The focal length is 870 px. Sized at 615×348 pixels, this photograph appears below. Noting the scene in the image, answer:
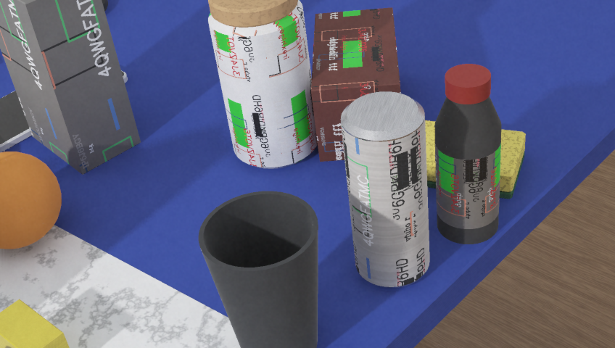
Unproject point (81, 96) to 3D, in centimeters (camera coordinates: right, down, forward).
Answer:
(-18.8, -6.4, 72.8)

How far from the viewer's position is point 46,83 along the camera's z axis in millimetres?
715

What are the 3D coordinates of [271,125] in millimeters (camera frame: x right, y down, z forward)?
(-29, -39, 704)

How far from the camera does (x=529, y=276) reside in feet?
5.167

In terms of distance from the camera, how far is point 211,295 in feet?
2.052

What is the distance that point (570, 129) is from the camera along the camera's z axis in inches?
28.97

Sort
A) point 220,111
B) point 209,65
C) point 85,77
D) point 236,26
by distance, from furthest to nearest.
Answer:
point 209,65 → point 220,111 → point 85,77 → point 236,26

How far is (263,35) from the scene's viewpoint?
65.5 cm

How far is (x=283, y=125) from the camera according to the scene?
0.706 m

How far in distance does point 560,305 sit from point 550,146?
864 millimetres

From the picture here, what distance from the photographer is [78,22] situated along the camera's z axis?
0.698 meters

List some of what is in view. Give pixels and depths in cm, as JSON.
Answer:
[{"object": "box", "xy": [349, 68], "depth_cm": 71.4}, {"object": "bottle", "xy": [468, 157], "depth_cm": 59.0}]

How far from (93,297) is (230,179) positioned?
0.518 feet

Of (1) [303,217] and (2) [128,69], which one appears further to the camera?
(2) [128,69]

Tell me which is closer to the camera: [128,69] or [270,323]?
[270,323]

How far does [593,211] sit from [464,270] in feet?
3.815

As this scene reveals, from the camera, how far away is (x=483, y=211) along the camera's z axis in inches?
24.43

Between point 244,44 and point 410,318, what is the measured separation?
23.8cm
